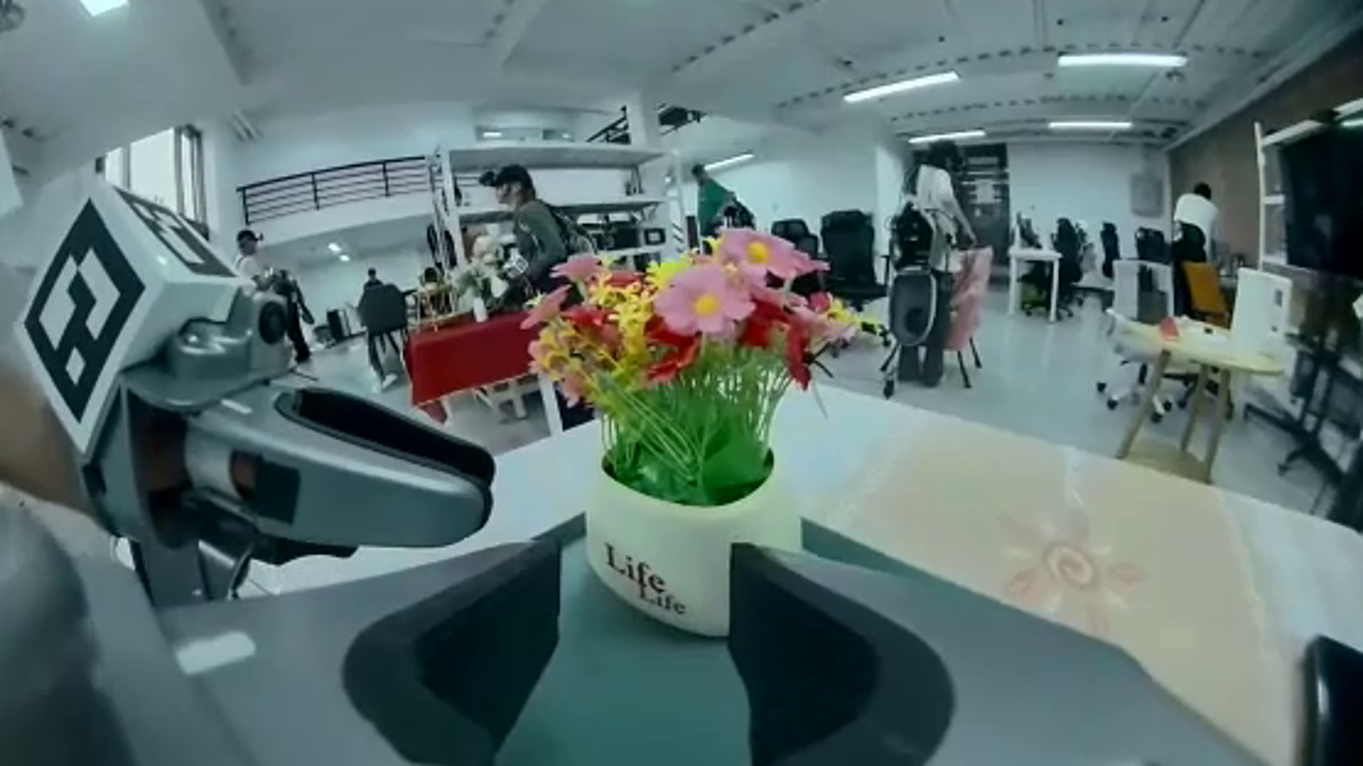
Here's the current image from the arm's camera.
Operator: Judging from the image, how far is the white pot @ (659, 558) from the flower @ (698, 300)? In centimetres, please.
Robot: My estimate is 12.2cm.
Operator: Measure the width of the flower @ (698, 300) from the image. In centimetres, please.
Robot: Just about 2.8cm.
